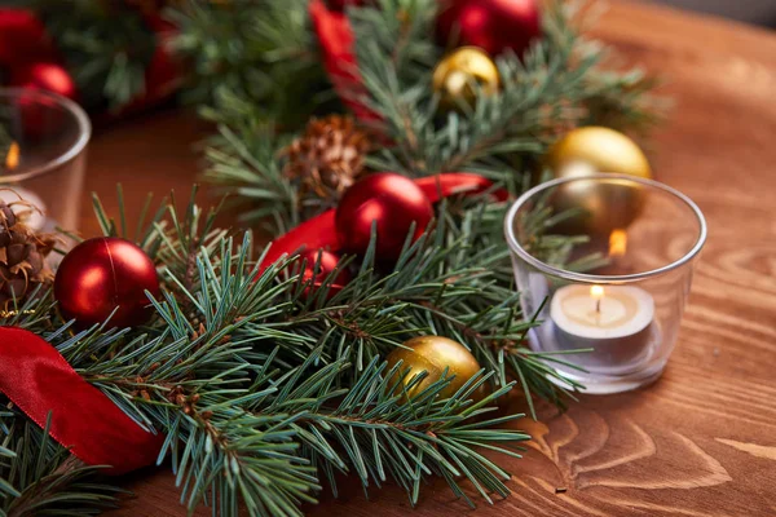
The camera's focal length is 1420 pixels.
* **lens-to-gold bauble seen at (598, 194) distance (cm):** 57.0
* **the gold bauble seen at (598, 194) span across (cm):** 4.2
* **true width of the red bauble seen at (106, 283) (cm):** 3.6
